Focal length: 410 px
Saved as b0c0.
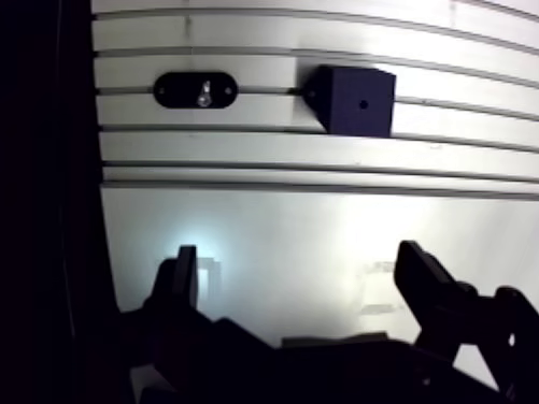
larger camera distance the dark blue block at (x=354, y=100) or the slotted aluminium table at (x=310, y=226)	The slotted aluminium table.
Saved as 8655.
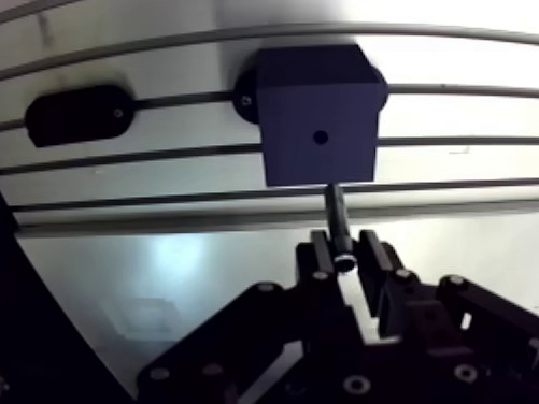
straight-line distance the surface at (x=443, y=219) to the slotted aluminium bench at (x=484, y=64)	15.9 centimeters.
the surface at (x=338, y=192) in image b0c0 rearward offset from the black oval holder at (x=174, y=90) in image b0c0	7.4 centimeters.
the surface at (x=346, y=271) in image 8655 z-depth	16.4 centimeters.
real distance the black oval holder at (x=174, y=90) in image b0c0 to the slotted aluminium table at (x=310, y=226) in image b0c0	25.6 centimeters.
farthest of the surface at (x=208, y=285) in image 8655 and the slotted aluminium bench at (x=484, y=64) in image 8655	The surface at (x=208, y=285) in image 8655.
